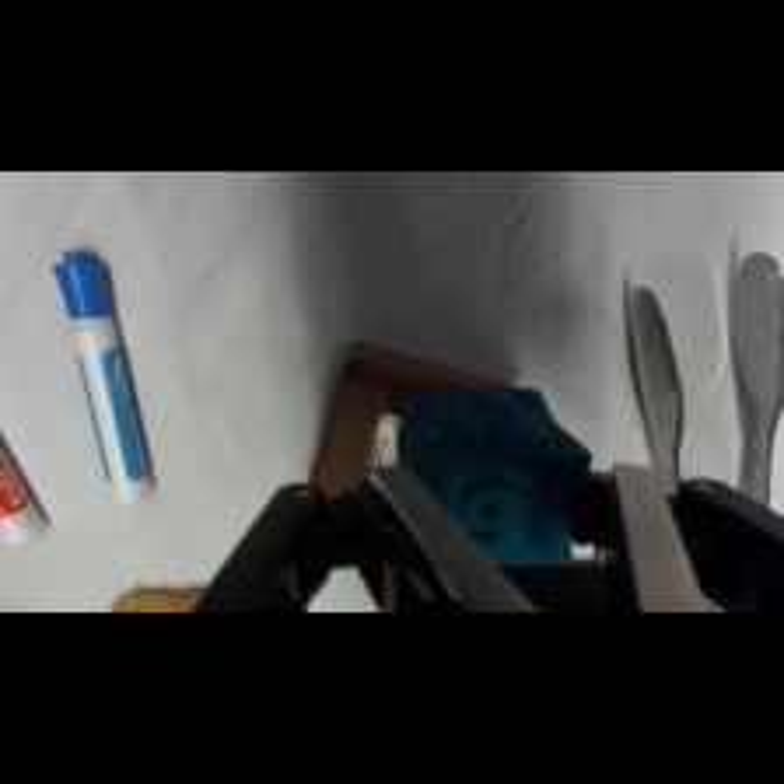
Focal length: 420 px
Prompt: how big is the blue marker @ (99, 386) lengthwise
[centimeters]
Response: 12.1

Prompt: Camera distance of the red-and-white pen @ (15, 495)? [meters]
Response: 0.219

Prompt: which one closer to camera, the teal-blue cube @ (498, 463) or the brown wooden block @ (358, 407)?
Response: teal-blue cube

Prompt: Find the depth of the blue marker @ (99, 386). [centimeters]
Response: 19.7

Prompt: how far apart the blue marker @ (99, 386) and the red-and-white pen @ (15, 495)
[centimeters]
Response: 8.4

